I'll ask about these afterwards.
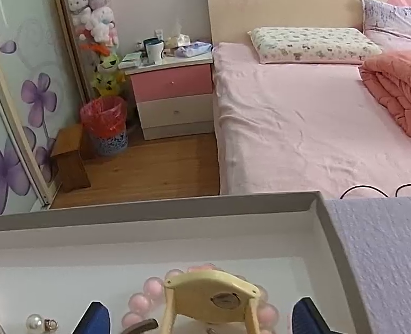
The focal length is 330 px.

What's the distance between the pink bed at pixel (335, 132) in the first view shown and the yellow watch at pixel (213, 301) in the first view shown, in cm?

91.7

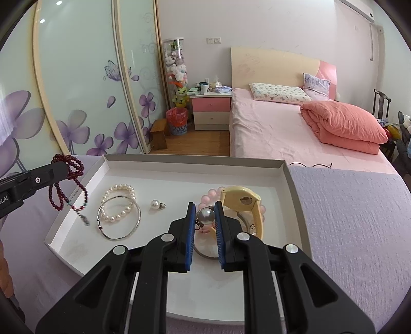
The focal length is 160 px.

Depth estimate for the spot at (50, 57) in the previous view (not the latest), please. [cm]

166.6

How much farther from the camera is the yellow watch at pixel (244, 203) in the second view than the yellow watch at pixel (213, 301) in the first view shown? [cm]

2.9

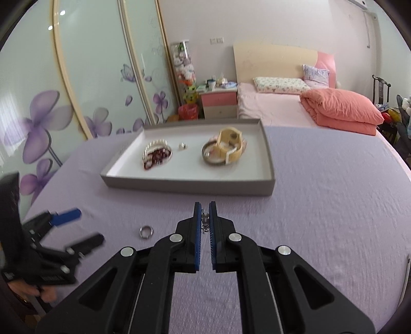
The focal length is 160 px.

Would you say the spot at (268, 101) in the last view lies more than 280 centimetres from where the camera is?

no

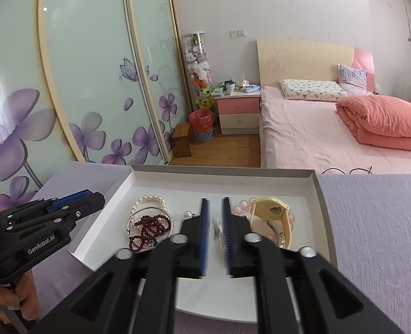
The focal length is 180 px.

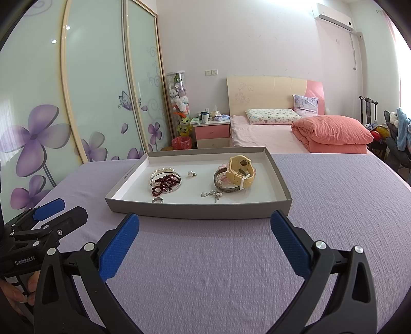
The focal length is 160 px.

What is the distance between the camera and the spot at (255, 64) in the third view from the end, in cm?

167.3

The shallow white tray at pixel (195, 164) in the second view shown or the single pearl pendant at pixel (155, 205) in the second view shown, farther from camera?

shallow white tray

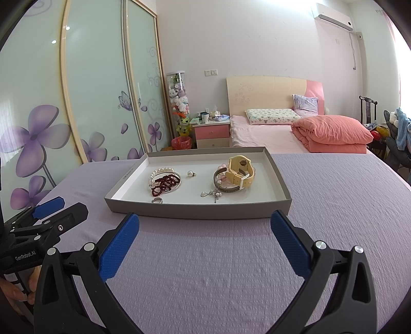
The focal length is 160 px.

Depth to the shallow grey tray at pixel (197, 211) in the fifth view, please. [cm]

23.1

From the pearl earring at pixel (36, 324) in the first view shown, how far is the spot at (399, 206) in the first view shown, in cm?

27.8

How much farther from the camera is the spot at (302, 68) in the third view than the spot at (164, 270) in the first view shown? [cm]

131.6

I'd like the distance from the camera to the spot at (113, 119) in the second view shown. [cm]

109.0

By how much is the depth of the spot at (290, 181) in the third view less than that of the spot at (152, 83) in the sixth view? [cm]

149.2

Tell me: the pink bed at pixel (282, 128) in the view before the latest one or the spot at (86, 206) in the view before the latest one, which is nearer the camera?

spot at (86, 206) in the view before the latest one

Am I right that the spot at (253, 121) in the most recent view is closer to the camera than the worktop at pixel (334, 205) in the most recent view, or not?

no

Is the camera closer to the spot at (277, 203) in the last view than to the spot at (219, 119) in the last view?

yes

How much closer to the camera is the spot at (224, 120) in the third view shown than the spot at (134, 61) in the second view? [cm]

80.0

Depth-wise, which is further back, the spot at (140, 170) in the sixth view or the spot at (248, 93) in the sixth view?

spot at (248, 93) in the sixth view

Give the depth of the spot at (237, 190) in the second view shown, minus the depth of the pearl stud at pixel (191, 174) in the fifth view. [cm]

-17.8

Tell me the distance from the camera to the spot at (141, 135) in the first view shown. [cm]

200.0

